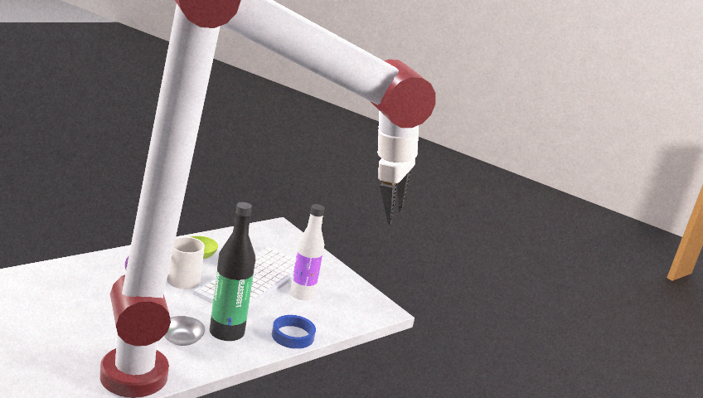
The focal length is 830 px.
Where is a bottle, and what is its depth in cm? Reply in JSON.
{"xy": [234, 280], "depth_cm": 168.1}
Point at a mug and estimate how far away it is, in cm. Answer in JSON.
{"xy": [186, 263], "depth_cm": 186.6}
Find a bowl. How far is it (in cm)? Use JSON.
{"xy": [185, 331], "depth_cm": 173.9}
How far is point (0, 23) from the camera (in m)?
5.727
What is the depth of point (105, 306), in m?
1.778
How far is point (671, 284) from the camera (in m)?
3.847
